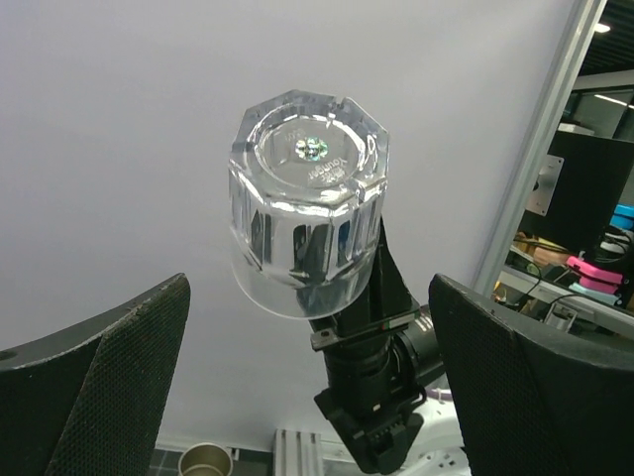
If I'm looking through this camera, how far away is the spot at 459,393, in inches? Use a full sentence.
The camera sees the spot at 459,393 at a depth of 4.8 in.
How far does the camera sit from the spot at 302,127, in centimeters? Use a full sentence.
The camera is separated from the spot at 302,127 by 16.8 cm.
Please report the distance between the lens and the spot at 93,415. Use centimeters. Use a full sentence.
The spot at 93,415 lies at roughly 8.5 cm from the camera.
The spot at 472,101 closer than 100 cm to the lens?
Yes
